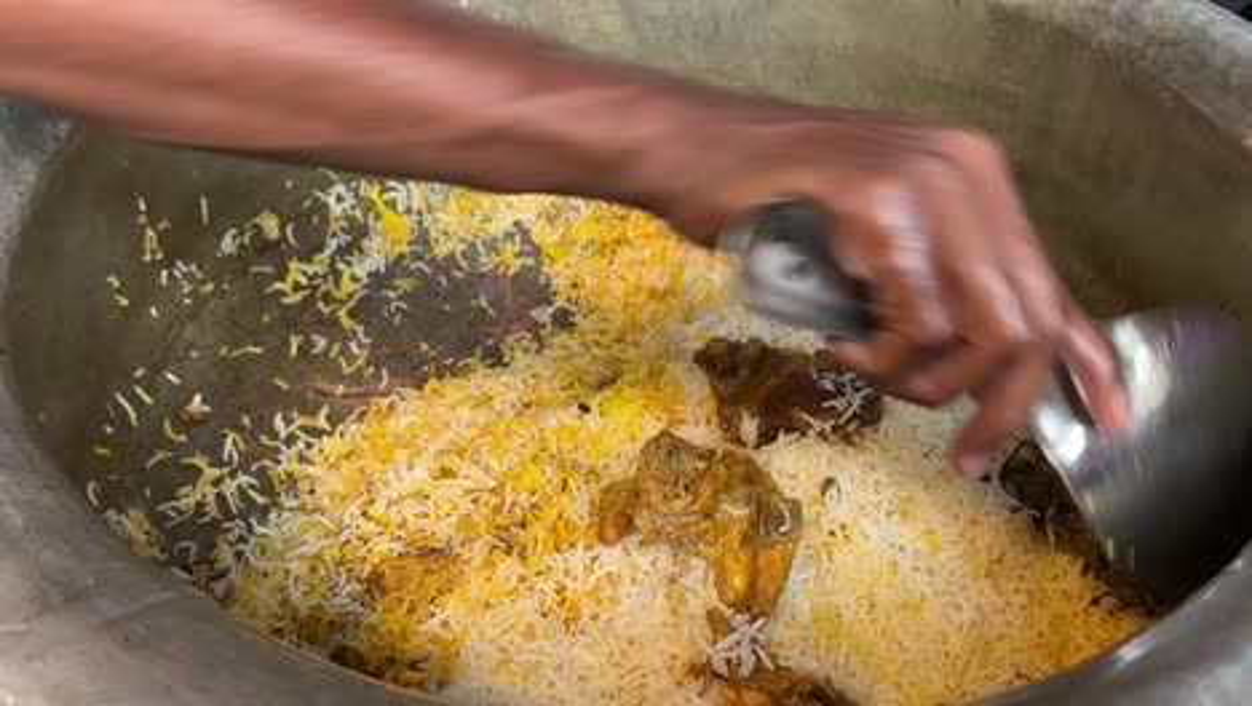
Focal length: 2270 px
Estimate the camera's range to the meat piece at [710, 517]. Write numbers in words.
ninety-six centimetres
